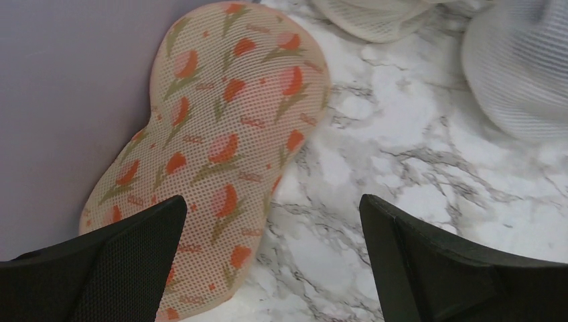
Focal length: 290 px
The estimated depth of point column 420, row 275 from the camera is 0.084 m.
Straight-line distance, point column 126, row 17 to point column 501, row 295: 0.285 m.
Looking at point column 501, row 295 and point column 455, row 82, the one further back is point column 455, row 82.
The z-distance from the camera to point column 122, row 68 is 0.253 m.
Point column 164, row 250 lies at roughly 0.122 m from the camera.
